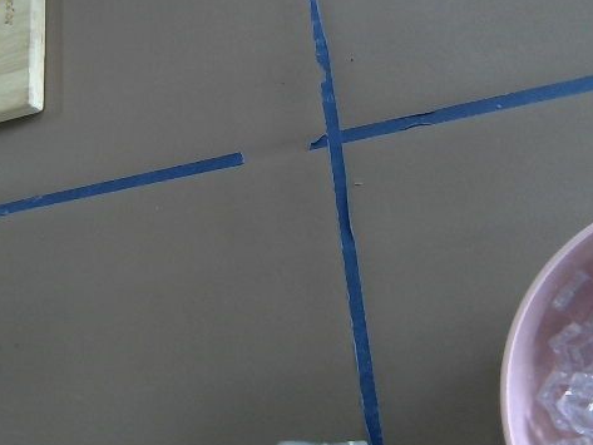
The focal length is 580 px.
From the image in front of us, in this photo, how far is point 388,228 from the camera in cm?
40.2

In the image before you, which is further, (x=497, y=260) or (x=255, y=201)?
(x=255, y=201)

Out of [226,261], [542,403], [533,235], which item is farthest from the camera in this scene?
[226,261]

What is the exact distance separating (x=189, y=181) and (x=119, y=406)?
17.8 centimetres

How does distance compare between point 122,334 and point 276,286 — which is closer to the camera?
point 276,286

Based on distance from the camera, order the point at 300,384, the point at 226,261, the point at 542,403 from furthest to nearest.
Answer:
1. the point at 226,261
2. the point at 300,384
3. the point at 542,403

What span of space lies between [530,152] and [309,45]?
0.180m

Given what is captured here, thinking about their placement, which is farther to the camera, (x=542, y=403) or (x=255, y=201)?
(x=255, y=201)

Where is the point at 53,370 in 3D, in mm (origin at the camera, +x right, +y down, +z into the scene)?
(-193, 117, 459)

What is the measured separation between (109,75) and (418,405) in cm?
36.1

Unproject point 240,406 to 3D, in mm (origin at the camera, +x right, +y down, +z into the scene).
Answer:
(-40, 129, 411)

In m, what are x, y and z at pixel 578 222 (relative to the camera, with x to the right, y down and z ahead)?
(0.176, 0.000, 0.369)

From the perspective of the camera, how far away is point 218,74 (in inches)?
18.19

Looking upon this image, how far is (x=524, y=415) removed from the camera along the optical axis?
1.025 feet

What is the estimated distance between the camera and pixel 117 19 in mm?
503

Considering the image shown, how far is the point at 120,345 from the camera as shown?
0.446m

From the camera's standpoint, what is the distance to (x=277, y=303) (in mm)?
416

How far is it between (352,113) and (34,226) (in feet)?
0.937

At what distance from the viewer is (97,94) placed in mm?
495

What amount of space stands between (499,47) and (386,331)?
0.210 m

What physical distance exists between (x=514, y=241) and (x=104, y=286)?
305 millimetres

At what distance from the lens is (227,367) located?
419 mm

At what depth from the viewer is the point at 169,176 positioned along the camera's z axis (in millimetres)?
459
